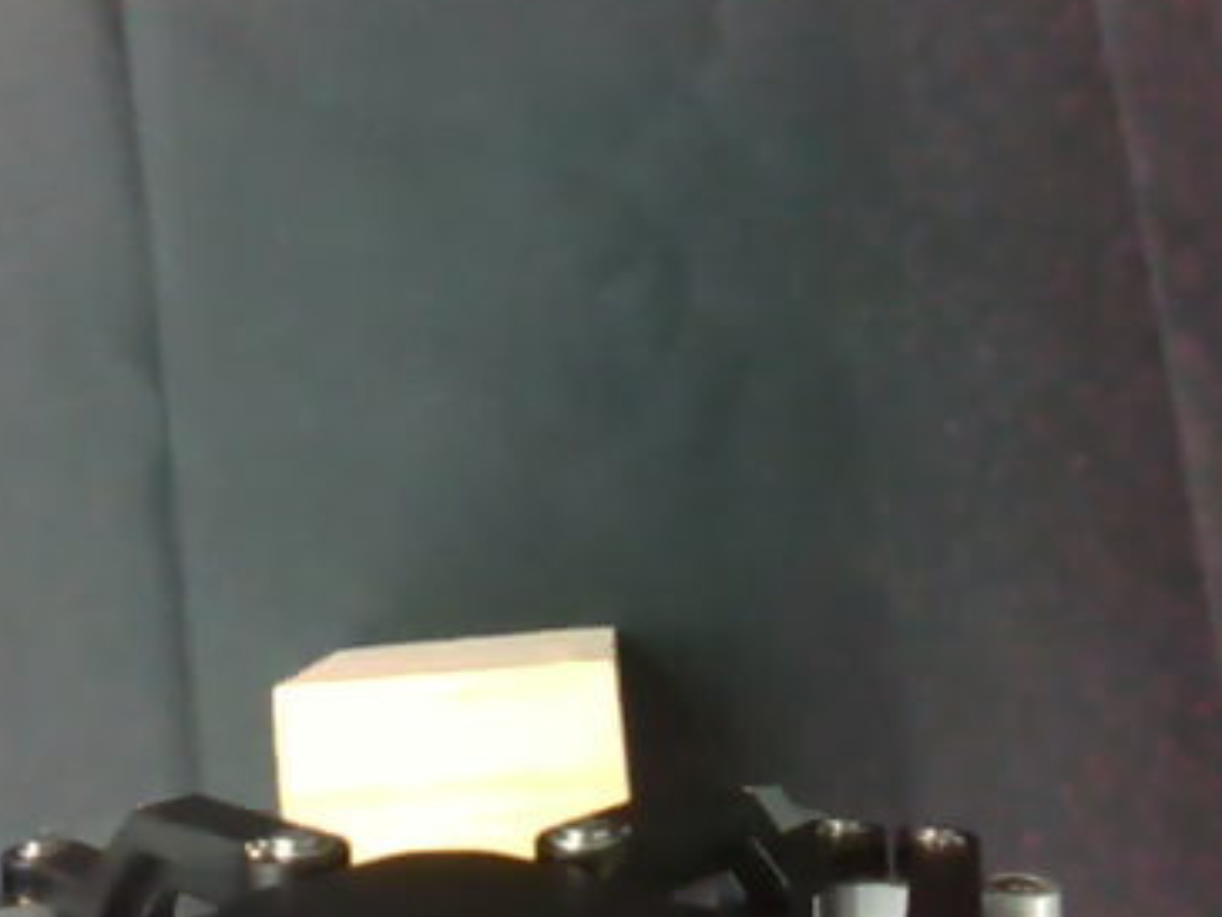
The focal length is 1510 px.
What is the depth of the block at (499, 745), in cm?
26.8
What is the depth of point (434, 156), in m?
0.333
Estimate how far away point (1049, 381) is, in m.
0.315
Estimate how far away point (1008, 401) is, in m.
0.316
